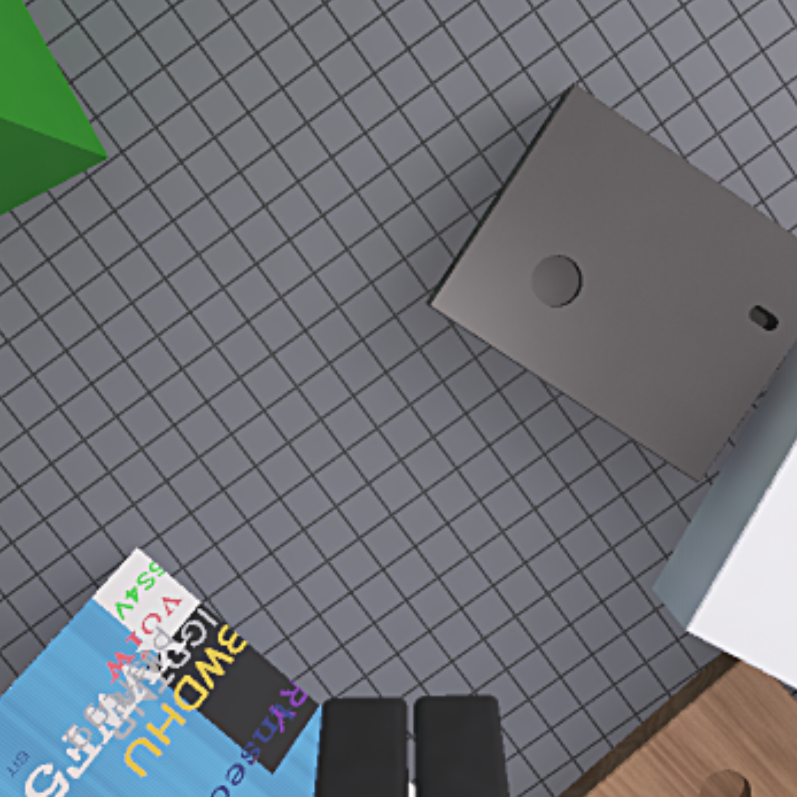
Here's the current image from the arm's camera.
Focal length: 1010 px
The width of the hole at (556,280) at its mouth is 1.3 centimetres.
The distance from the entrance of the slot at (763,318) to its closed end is 0.8 centimetres.
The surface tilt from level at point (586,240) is 0 deg.
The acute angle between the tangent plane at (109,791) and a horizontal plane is 40 deg.
